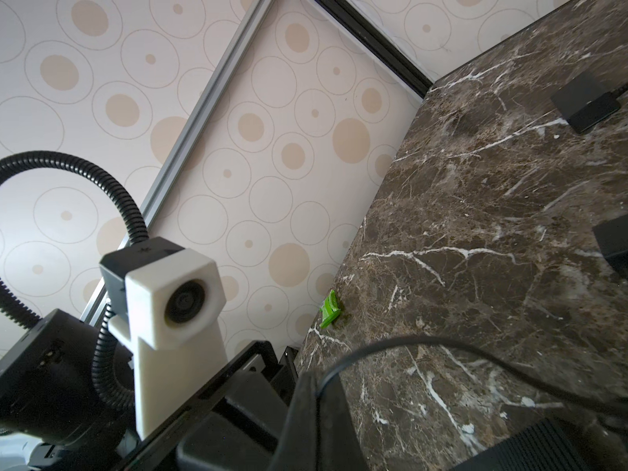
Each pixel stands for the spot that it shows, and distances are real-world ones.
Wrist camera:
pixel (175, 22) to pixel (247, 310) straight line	59.4 centimetres
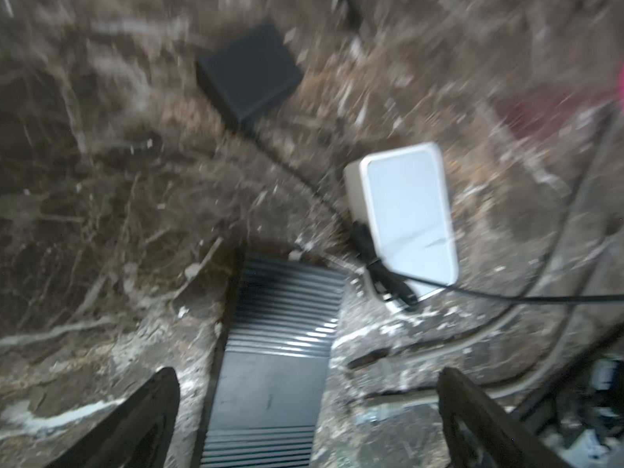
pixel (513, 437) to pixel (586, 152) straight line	41.6 centimetres
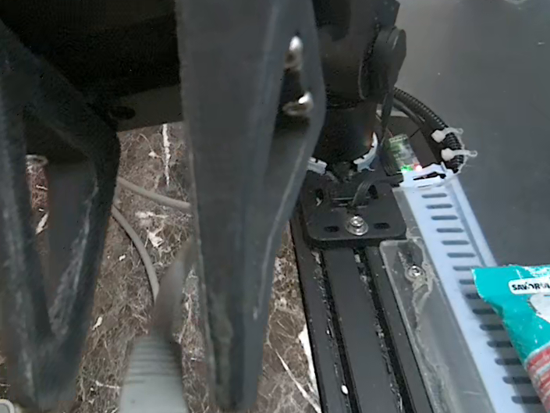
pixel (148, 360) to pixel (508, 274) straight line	31.5 centimetres
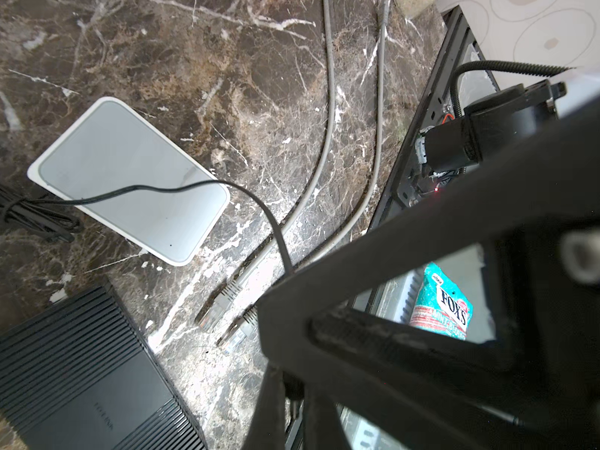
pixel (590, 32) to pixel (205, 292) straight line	70.0 centimetres
